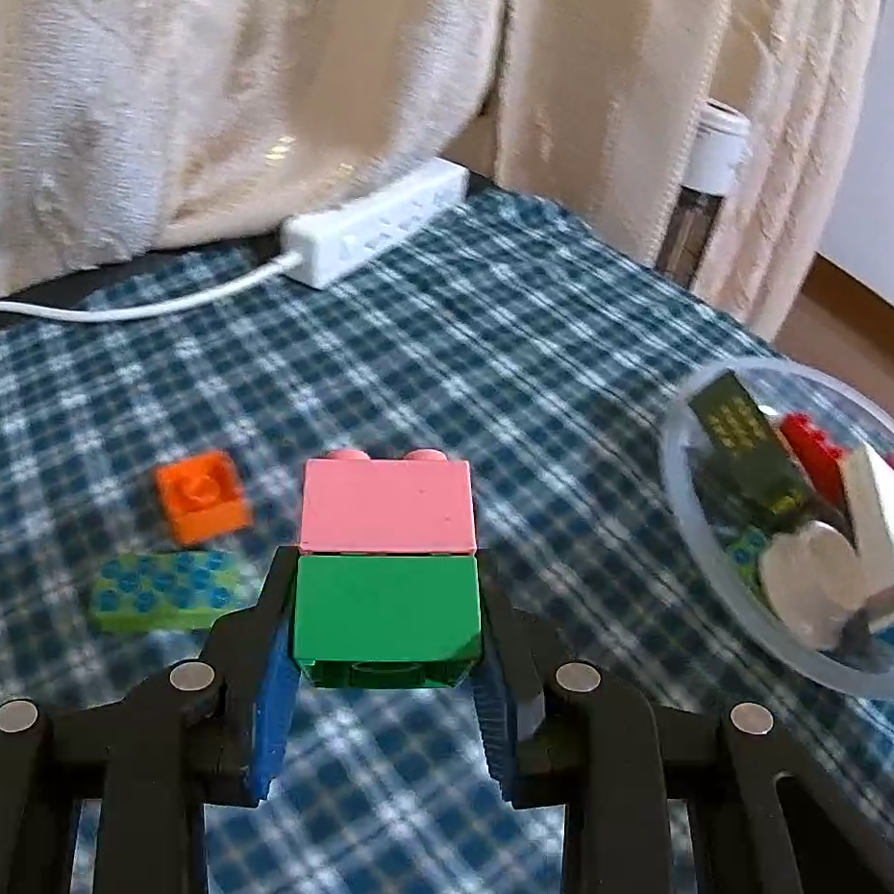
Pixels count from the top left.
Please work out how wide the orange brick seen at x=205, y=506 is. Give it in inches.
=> That'd be about 1.4 inches.
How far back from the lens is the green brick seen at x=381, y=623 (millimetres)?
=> 94 millimetres from the camera.
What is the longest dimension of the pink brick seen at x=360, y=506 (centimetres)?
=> That's around 3.1 centimetres.
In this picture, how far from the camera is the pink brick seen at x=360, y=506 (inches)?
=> About 4.2 inches.
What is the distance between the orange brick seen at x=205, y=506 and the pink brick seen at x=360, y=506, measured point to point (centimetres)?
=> Best guess: 15.3 centimetres.
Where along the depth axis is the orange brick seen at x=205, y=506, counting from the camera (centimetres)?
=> Depth: 24.1 centimetres.
